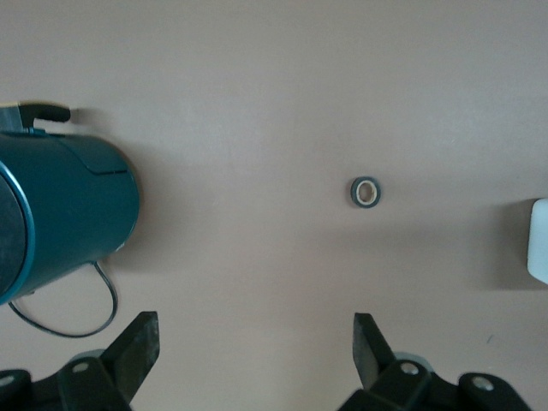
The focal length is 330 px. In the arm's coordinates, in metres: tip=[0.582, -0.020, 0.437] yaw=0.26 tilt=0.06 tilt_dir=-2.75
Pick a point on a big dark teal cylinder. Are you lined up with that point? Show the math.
Big dark teal cylinder: at (61, 214)
Going straight down, the gripper lands at: (285, 220)
Gap right in the image ≈ -0.278 m
Gap up in the image ≈ 0.037 m
Image right, in the arm's axes = (cos(yaw), sin(yaw)) = (cos(0.26), sin(0.26)) = (0.966, 0.257)
Image up, in the arm's axes = (-sin(yaw), cos(yaw)) = (-0.257, 0.966)
Move = gap right × image right + gap up × image up = -0.278 × (0.966, 0.257) + 0.037 × (-0.257, 0.966) = (-0.278, -0.036) m
Target = tip + move = (0.582, -0.020) + (-0.278, -0.036) = (0.304, -0.056) m
Distance to move = √((-0.278)² + (-0.036)²) = 0.280 m
Lined up (within 0.02 m)? 0.280 ≥ 0.02, so no
